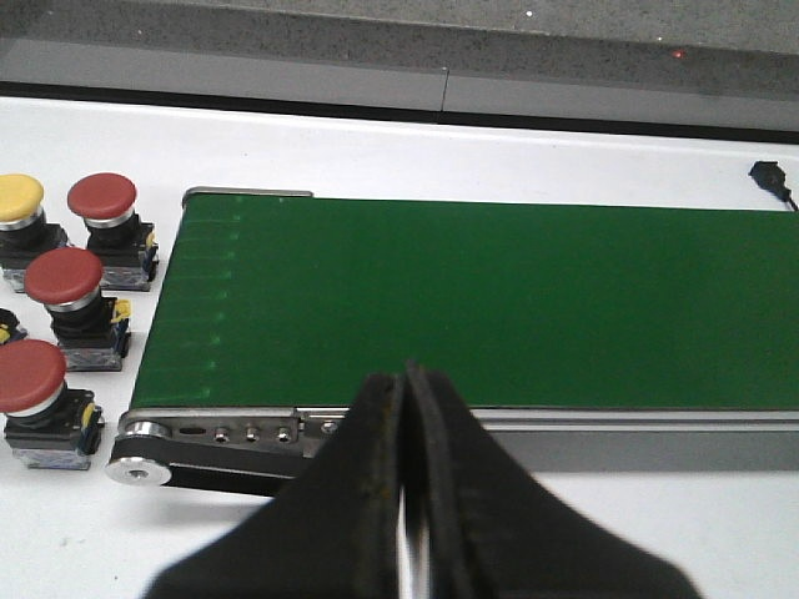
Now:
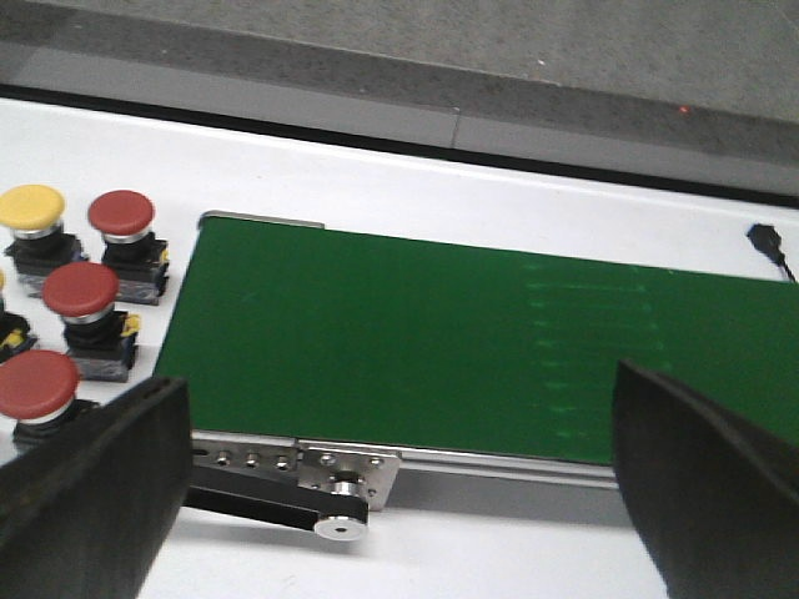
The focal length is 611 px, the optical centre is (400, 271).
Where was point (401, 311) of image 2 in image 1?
[398, 274]
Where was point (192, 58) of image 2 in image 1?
[167, 36]
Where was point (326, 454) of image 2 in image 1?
[327, 421]
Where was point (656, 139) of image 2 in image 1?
[652, 83]
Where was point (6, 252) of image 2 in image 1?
out of view
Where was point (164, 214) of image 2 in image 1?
[148, 196]
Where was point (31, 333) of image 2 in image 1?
[20, 328]
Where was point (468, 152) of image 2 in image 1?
[460, 114]
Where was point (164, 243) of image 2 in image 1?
[150, 226]
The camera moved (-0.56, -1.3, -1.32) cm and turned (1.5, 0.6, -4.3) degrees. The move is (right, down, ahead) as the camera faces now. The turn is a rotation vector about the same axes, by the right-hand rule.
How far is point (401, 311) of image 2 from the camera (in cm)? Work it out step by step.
In image 1: (398, 274)
Lens distortion: small
Without the rotation = (398, 274) rotated by (-1.5, -0.6, 4.3) degrees = (391, 290)
Disparity in y = 290 - 311 = -21 px
Pixels from centre = 290 - 271 = 19 px
Depth = (focal length · move down - pixels from centre · move ahead) / disparity = (611 · (-1.3) - 19 · (-1.32)) / (-21) = (-794.3 - (-25.08)) / (-21) = -769.22 / (-21) = 36.6 cm
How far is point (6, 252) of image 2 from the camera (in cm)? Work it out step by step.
In image 1: out of view, so can't triangulate
Estimated depth ≈ 38.4 cm
